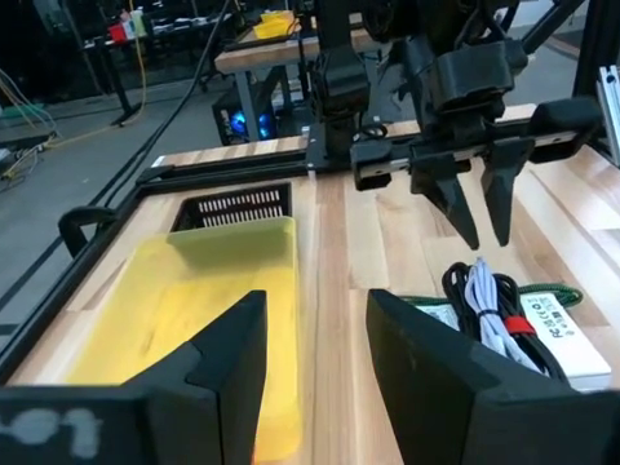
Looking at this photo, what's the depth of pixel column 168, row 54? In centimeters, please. It's 482.8 centimetres away.
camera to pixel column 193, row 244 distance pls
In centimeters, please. That's 50.2 centimetres.
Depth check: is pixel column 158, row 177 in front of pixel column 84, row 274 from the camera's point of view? No.
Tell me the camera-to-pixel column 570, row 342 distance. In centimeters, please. Roughly 32.8 centimetres from the viewpoint.
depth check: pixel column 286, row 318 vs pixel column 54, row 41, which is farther Pixel column 54, row 41 is the farther one.
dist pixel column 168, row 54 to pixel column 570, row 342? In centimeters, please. approx 533.7 centimetres
